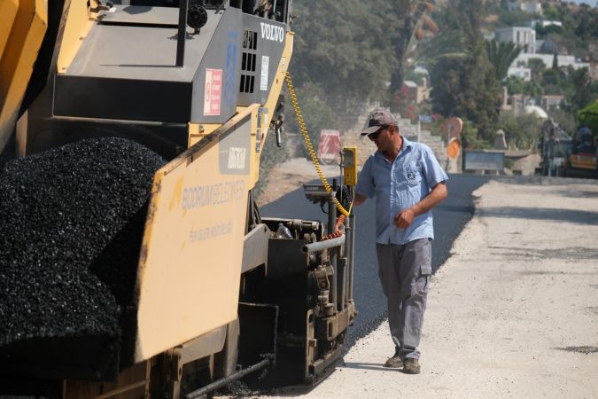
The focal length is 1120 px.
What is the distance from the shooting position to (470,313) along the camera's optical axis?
1001 centimetres

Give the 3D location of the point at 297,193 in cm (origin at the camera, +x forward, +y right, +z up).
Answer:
(2184, -3, 11)

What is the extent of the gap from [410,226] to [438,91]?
6653 centimetres

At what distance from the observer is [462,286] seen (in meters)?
11.7

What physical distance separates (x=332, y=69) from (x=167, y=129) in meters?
46.5

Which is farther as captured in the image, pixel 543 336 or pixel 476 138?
pixel 476 138

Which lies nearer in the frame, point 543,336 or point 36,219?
point 36,219

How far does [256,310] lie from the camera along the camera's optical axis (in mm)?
6188

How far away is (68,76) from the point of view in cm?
479

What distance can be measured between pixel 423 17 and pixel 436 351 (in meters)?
53.4

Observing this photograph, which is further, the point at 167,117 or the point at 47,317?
the point at 167,117

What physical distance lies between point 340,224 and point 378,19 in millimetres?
50774

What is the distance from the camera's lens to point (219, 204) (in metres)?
4.68

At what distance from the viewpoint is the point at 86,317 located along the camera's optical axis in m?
4.03

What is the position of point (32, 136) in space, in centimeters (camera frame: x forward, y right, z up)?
(485, -115, 27)

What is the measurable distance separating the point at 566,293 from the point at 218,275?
740cm

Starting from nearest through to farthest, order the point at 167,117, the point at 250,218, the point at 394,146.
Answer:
the point at 167,117 → the point at 250,218 → the point at 394,146

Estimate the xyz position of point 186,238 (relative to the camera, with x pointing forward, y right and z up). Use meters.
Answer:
(4.30, -0.43, -0.15)

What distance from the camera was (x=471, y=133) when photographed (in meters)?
59.2

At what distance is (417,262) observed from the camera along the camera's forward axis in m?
7.52

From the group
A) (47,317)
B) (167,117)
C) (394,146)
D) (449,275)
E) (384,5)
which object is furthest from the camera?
(384,5)

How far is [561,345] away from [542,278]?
3944 millimetres

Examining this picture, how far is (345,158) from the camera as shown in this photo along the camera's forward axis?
749 centimetres
